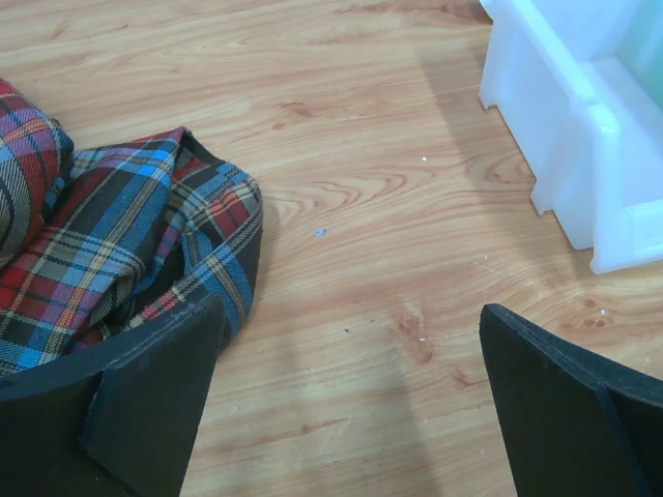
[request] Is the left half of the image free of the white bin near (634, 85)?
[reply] yes
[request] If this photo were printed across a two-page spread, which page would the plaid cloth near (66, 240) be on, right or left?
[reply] left
